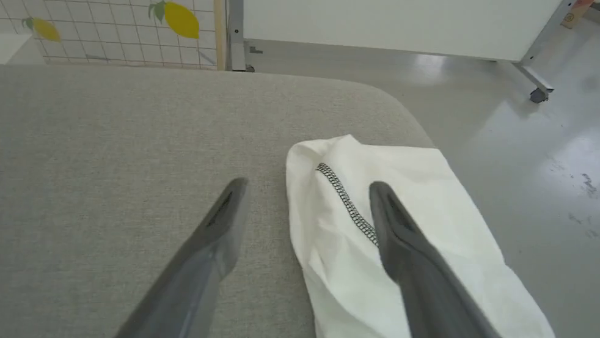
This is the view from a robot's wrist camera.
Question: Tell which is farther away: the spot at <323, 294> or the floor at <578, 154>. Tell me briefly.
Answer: The floor at <578, 154> is deeper.

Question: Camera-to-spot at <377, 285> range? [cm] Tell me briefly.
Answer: It's about 18.4 cm away.

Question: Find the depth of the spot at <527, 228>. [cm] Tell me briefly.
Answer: The camera is 73.1 cm from the spot at <527, 228>.

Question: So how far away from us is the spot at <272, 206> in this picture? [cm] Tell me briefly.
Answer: It's about 23.8 cm away.

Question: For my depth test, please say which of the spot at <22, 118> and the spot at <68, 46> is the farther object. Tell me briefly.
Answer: The spot at <68, 46> is deeper.

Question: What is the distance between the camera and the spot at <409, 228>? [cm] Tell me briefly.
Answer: 8.4 cm, roughly.

